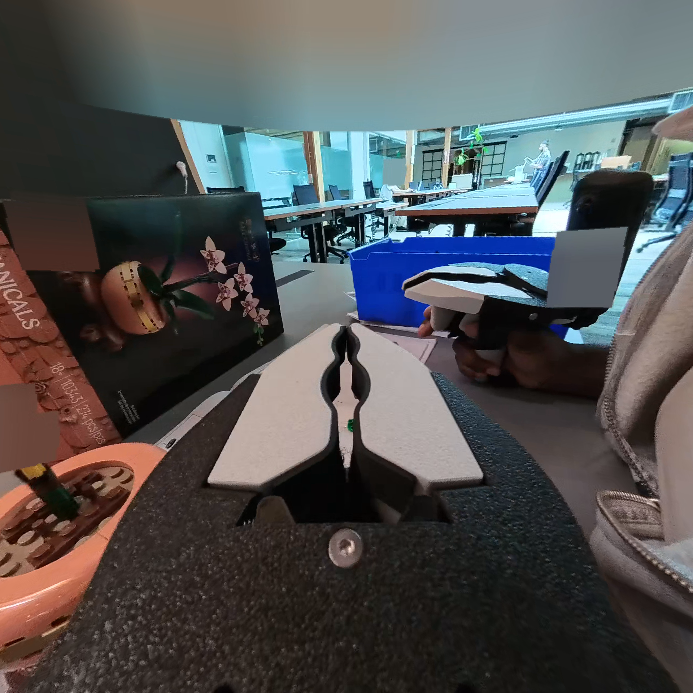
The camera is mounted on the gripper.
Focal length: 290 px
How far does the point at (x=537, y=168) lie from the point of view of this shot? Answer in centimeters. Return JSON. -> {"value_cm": 303.9}
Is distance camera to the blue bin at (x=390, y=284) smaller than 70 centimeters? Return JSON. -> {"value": true}
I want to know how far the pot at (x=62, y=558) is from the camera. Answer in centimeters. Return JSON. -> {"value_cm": 10.2}
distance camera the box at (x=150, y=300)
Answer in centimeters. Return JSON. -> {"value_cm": 25.9}
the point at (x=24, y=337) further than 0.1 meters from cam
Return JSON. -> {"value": true}
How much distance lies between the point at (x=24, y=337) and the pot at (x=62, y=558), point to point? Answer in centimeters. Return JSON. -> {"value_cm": 16.6}
